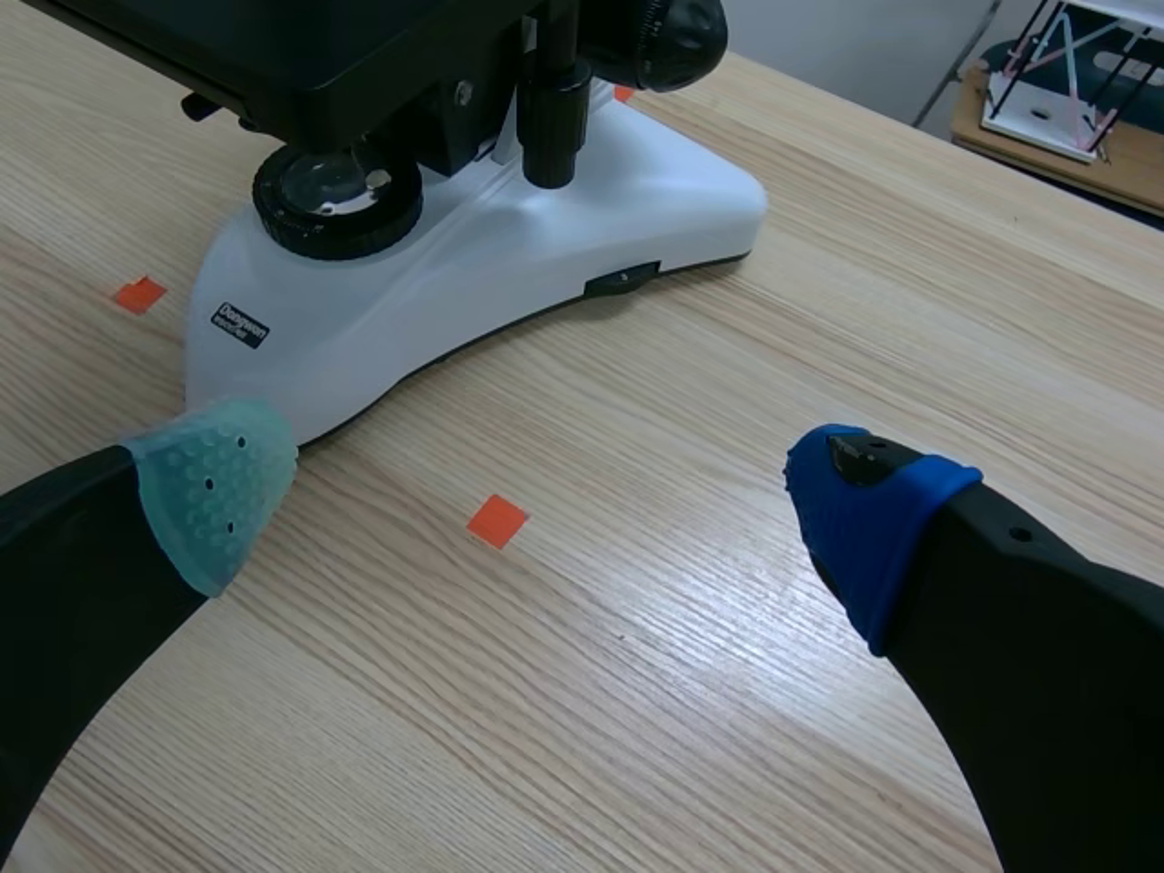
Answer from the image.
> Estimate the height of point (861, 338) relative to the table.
0 mm
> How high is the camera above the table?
284 mm
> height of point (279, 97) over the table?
181 mm
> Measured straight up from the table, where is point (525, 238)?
56 mm
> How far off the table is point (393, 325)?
54 mm
